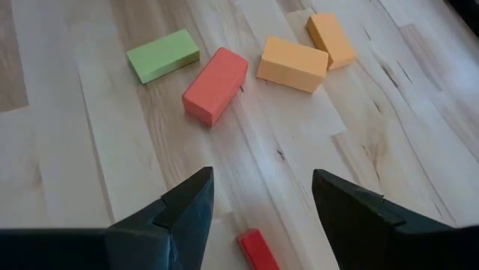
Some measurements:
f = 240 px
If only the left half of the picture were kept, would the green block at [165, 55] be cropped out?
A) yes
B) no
B
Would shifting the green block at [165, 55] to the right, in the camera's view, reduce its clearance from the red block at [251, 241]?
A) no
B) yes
B
